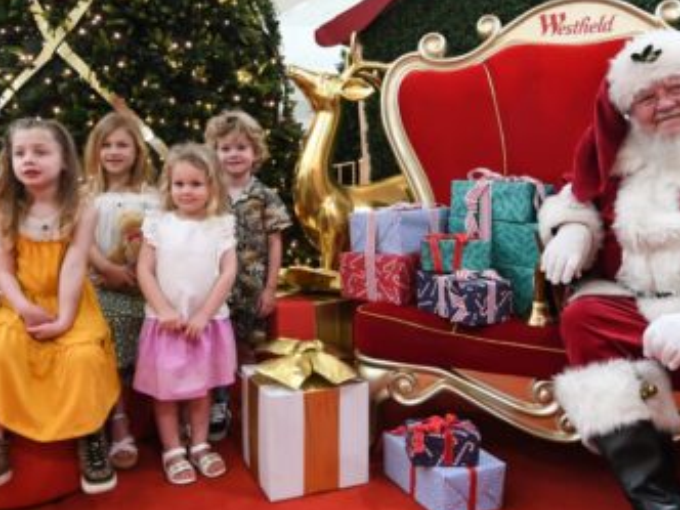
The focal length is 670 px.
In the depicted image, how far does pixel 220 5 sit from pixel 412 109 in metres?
1.22

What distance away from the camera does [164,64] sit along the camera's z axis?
138 inches

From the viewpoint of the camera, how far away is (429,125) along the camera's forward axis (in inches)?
130

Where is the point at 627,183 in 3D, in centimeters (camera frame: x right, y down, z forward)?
(93, -23, 218)

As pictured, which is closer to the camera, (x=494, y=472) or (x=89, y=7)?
(x=494, y=472)

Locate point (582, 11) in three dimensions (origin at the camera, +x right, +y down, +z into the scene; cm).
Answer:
(112, -113, 310)

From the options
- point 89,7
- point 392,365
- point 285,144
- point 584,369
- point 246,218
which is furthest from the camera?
point 285,144

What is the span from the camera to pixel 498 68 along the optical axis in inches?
126

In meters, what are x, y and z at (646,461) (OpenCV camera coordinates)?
(0.82, 0.55, 1.82)

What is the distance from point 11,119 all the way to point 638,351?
10.1 feet

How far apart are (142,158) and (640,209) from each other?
1.93m

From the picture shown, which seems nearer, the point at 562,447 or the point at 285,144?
the point at 562,447

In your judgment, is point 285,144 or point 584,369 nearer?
point 584,369

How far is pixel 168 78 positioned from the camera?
3.54 metres

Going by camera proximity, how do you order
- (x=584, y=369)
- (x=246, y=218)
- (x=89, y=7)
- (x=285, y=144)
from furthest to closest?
(x=285, y=144), (x=89, y=7), (x=246, y=218), (x=584, y=369)

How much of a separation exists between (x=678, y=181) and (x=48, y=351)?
6.64ft

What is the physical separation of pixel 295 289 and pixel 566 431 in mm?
1522

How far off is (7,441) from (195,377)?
603mm

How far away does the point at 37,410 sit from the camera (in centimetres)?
203

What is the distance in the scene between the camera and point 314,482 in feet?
7.23

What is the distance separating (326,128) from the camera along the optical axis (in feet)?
10.8

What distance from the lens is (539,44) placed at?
3.15 metres

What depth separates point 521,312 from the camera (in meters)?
2.34
